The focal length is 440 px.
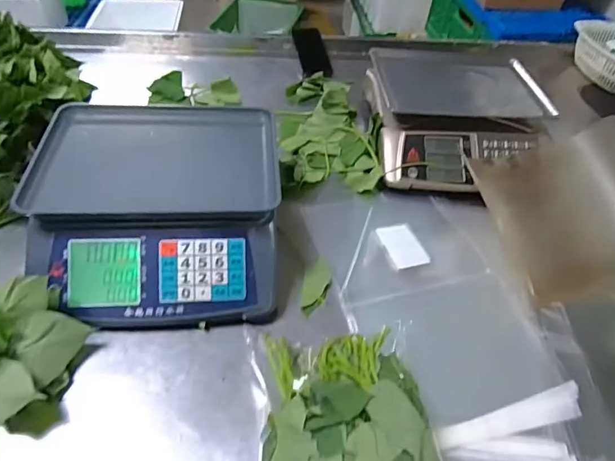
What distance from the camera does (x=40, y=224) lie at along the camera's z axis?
0.553m

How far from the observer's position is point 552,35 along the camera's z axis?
1.210m

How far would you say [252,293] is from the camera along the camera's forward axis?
583 mm

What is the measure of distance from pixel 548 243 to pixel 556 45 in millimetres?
702

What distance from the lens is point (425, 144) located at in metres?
0.780

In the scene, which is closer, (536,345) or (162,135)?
(536,345)

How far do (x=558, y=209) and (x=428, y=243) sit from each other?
23.6 cm

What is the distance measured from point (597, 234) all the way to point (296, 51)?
75.8cm

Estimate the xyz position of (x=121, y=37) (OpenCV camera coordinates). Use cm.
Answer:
(-42.7, -44.4, 100.8)

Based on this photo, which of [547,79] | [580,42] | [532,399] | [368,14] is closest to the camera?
[532,399]

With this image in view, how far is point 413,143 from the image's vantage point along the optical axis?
30.69 inches

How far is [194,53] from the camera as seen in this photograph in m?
1.055

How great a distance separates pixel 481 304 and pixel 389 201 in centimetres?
24.1

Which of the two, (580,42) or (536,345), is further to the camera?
(580,42)

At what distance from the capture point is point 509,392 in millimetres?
554

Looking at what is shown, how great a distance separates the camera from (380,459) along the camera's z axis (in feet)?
1.267

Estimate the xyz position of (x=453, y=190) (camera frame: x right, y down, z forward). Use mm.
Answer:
(259, -70, 770)

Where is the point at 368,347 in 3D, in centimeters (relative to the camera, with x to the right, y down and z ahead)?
(7.6, 14.4, 53.5)

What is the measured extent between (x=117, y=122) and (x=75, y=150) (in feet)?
0.283

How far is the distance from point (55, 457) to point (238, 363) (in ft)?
0.724

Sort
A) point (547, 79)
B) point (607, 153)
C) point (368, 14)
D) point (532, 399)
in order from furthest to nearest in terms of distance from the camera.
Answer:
point (368, 14)
point (547, 79)
point (607, 153)
point (532, 399)

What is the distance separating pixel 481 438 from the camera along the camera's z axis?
1.670ft

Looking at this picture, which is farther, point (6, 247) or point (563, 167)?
point (563, 167)
